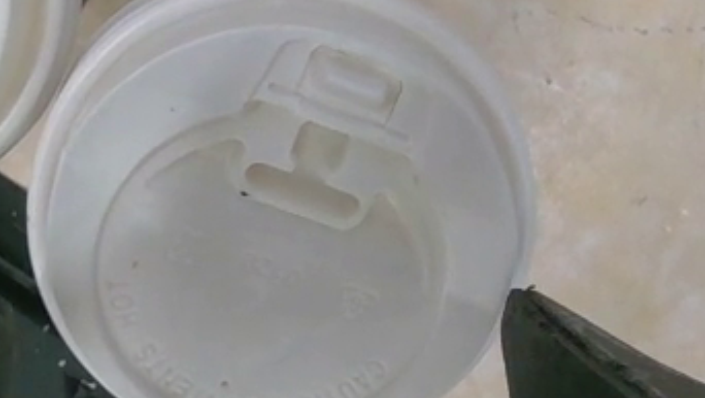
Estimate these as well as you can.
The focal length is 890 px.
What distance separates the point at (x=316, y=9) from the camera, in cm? About 14.0 centimeters.
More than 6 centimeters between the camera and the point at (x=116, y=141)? yes
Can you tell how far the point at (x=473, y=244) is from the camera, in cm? It's about 15.0 centimeters away.
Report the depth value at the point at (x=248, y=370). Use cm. 15.7 centimeters from the camera.
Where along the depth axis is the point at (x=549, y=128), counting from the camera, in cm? I'd estimate 26.8 centimeters.
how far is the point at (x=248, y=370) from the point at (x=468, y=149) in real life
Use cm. 5.4 centimeters or so.
